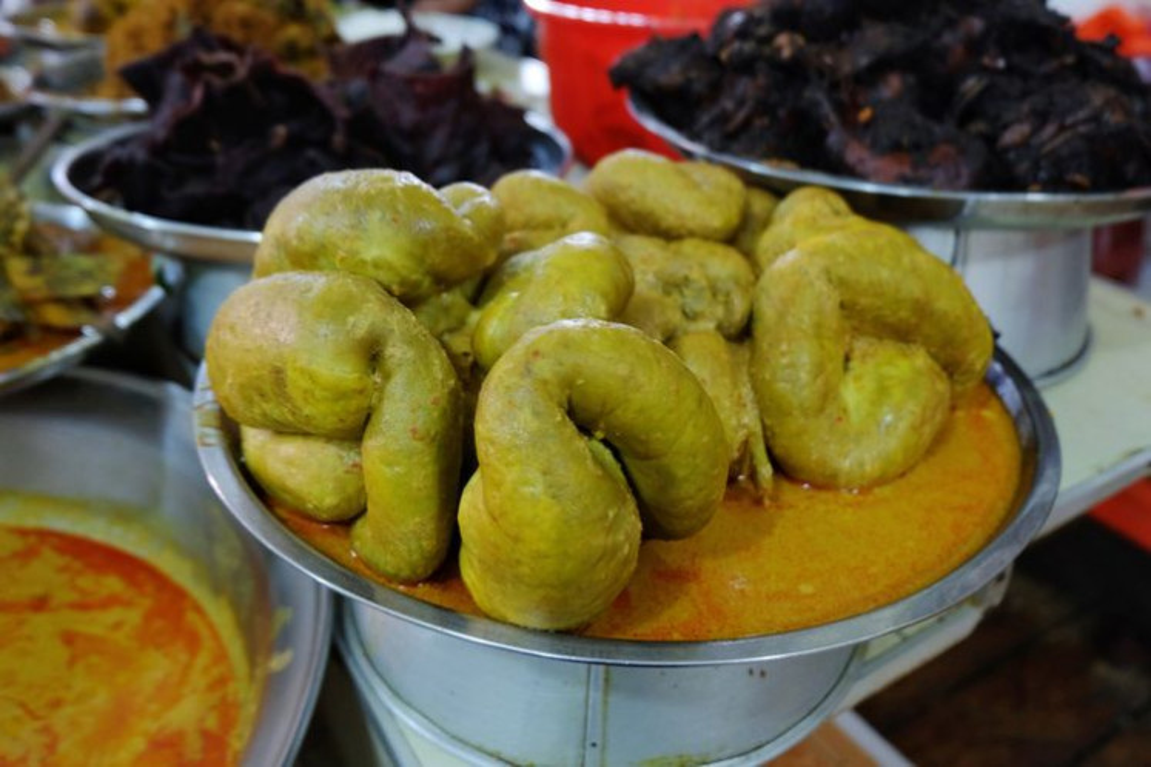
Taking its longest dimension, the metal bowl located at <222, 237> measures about 13in.
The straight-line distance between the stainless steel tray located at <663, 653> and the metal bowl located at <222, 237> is 18in.
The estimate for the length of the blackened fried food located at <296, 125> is 13in.
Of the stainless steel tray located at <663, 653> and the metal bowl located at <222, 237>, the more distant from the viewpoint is the metal bowl.
